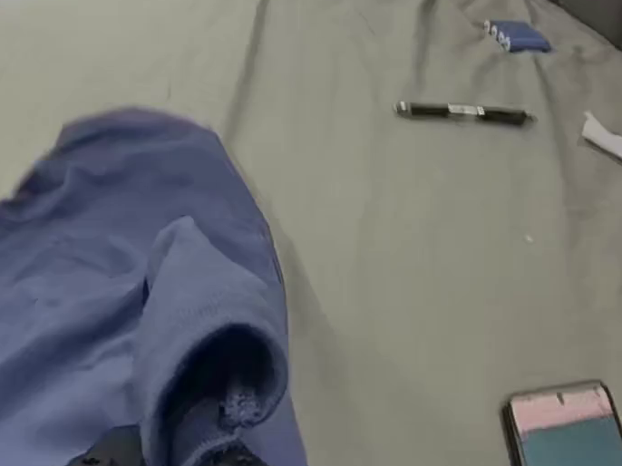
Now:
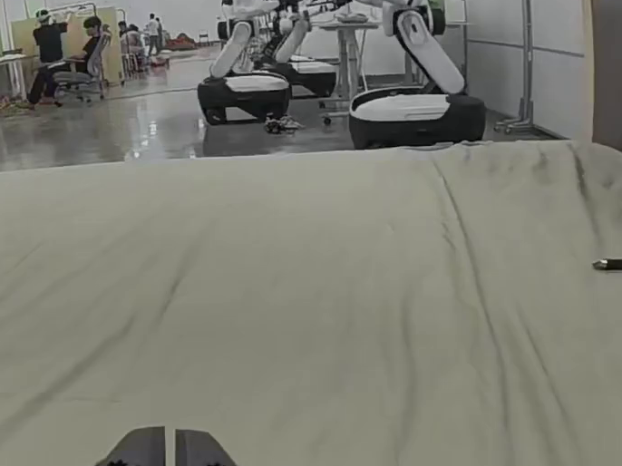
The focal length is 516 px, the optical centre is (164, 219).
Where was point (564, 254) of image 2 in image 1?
[364, 93]
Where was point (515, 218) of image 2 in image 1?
[327, 44]
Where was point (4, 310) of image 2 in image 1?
out of view
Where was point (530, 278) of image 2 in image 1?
[307, 124]
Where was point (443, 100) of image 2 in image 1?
out of view
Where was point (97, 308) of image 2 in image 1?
out of view
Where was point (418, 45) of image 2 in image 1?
out of view
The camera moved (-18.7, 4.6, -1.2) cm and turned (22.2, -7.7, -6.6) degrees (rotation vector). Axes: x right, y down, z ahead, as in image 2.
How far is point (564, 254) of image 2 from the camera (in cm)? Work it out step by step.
Match in image 1: (364, 93)
Lens distortion: too large to triangulate
Depth by eye: about 47.9 cm
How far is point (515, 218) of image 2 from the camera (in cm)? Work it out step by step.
Match in image 1: (327, 44)
Lens distortion: too large to triangulate
Depth by eye: about 59.2 cm
